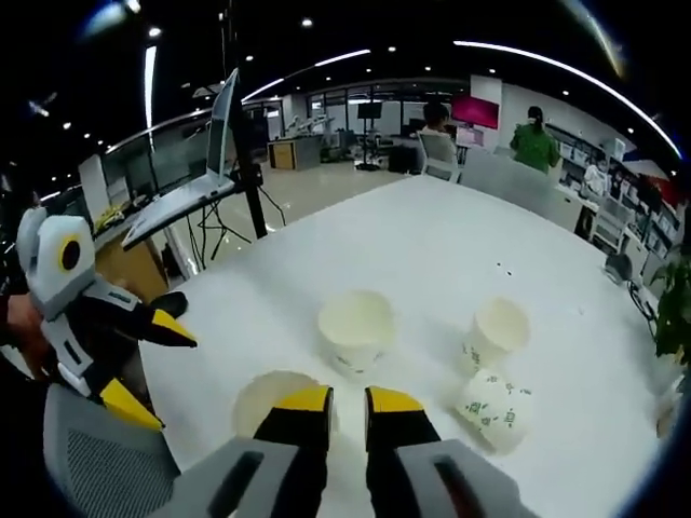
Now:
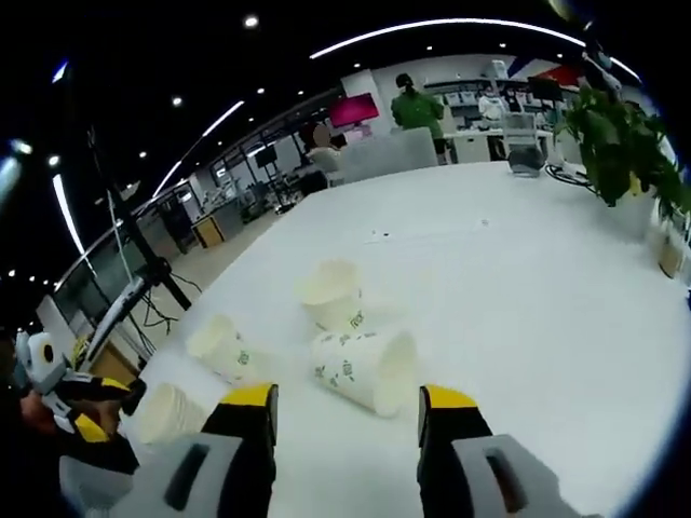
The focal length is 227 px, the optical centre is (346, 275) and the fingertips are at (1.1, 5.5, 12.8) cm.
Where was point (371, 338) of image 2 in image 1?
[528, 396]
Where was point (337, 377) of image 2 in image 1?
[495, 419]
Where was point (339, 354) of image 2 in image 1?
[504, 400]
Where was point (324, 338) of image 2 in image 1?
[488, 377]
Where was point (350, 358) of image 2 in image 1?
[514, 408]
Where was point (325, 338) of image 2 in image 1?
[489, 377]
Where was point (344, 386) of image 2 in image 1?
[494, 427]
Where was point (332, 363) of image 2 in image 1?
[495, 406]
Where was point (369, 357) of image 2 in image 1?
[527, 413]
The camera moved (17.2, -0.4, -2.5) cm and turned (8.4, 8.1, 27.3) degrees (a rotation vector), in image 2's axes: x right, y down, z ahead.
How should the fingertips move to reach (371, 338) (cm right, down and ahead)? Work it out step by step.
Same point in image 1: (528, 396)
Lens distortion: too large to triangulate
Depth: about 17.8 cm
Right of the camera: about 2.0 cm
Down from the camera: about 5.1 cm
From the fingertips = (right, down, depth) - fingertips = (2.0, 5.1, 17.8) - (1.1, 5.5, 12.8) = (0.9, -0.4, 5.0) cm
Between the fingers? no
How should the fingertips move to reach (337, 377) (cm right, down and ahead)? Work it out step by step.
Same point in image 1: (495, 419)
Lens distortion: too large to triangulate
Depth: about 17.0 cm
Right of the camera: about -0.8 cm
Down from the camera: about 8.3 cm
From the fingertips = (right, down, depth) - fingertips = (-0.8, 8.3, 17.0) - (1.1, 5.5, 12.8) = (-1.9, 2.8, 4.2) cm
Between the fingers? no
